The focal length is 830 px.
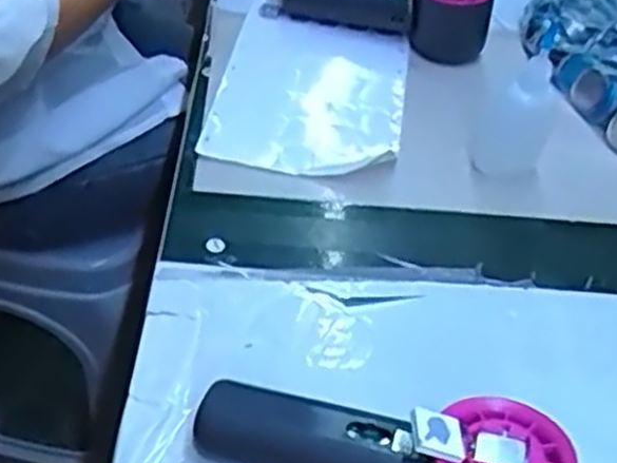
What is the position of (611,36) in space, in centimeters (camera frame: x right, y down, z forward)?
(22.3, -14.4, 62.1)

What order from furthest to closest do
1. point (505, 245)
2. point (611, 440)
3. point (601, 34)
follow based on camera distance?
point (601, 34) → point (505, 245) → point (611, 440)

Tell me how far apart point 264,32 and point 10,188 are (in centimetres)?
26.4

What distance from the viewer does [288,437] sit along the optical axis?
1.174ft

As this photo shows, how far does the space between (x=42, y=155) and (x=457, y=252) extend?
0.399 m

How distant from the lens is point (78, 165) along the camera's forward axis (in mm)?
729

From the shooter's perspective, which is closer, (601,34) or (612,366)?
(612,366)

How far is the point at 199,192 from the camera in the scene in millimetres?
503

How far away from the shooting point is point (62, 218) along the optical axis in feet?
2.478

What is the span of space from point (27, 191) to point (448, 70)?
37.6 cm

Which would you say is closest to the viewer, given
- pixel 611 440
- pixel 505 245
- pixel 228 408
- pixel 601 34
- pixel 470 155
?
pixel 228 408

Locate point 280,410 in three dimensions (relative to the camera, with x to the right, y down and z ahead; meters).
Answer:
(-0.013, 0.079, 0.365)

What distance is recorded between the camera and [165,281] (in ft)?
1.471

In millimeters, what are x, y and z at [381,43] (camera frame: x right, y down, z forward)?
(55, -144, 636)

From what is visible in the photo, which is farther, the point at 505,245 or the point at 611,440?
the point at 505,245

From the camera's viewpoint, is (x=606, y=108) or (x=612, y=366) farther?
(x=606, y=108)

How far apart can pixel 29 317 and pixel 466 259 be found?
1.748 ft

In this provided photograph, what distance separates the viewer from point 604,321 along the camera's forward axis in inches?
18.35

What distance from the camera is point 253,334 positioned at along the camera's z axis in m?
0.432

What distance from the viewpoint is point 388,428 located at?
0.355 meters

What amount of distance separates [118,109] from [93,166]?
58 millimetres

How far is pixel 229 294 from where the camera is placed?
0.449 m

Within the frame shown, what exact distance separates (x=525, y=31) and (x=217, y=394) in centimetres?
42.8
